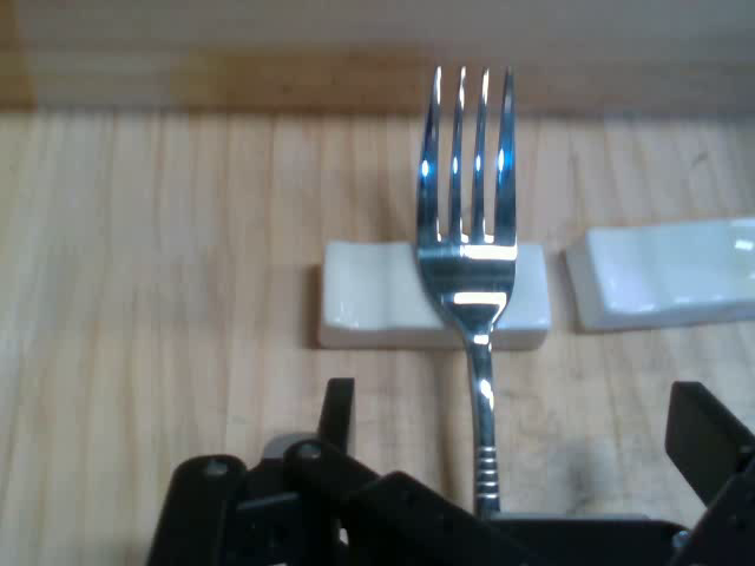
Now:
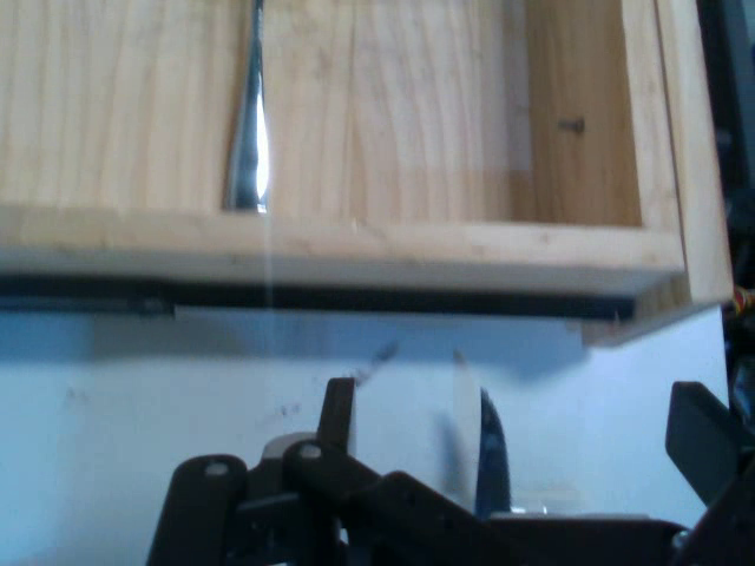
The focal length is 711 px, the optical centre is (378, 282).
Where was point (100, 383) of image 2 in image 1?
out of view
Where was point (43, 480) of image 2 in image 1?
out of view
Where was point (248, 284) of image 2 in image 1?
out of view
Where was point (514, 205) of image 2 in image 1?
out of view
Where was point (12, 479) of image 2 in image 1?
out of view
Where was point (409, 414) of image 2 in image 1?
out of view
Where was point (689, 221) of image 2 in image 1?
out of view
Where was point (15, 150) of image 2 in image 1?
out of view
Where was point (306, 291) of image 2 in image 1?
out of view
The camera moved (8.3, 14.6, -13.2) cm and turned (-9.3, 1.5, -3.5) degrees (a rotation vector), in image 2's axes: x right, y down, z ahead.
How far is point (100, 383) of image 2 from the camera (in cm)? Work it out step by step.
Same point in image 1: out of view, so can't triangulate
Depth ≈ 31.4 cm
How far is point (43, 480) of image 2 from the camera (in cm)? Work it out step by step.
Same point in image 1: out of view, so can't triangulate
Depth ≈ 30.0 cm
